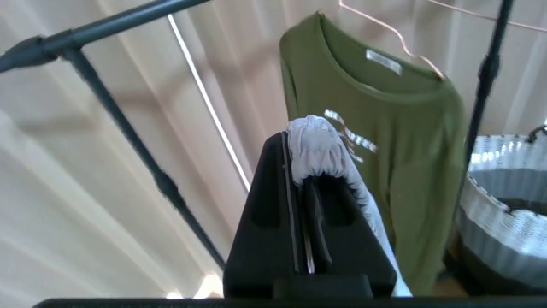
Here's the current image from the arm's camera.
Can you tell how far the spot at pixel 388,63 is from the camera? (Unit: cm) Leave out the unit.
38.8
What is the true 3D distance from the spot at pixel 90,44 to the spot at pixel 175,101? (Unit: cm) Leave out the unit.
20.1
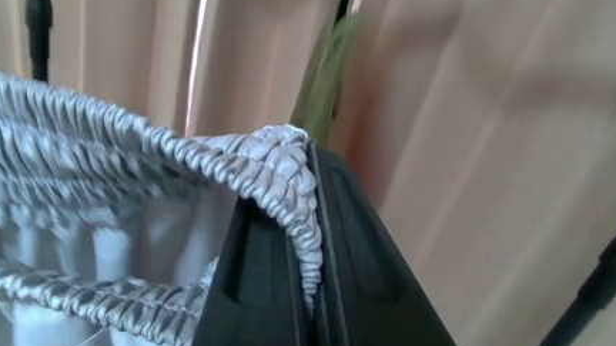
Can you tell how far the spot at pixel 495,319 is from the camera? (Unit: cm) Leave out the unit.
84.2
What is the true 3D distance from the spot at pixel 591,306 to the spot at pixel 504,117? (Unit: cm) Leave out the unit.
29.2
